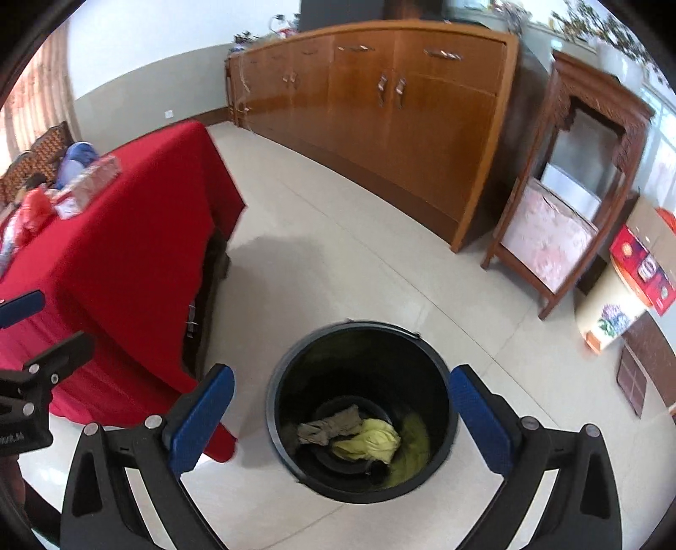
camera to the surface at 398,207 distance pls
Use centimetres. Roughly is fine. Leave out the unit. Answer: 101
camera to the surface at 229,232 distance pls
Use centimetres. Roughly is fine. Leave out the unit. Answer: 71
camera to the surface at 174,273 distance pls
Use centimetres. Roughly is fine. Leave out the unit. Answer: 37
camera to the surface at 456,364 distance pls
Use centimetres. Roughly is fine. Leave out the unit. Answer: 58
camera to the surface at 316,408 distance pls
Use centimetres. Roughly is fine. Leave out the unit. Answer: 49
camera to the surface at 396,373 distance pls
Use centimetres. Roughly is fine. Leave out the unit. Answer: 42
